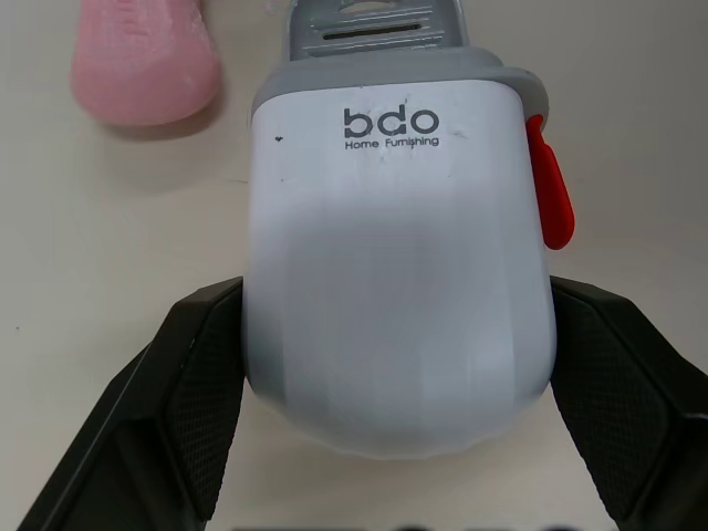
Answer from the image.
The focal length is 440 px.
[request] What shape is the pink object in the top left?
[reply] The visible part is elongated with a rounded end.
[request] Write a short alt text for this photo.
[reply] A robot gripper's two black jaws hold a white and grey household item with a red part on its side, above a pale surface.
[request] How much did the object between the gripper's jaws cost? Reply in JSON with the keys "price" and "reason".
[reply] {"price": null, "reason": "The photo shows no price, so the cost can't be told from it."}
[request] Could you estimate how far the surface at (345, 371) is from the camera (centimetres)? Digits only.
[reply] 7.6
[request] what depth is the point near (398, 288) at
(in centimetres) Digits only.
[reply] 7.9
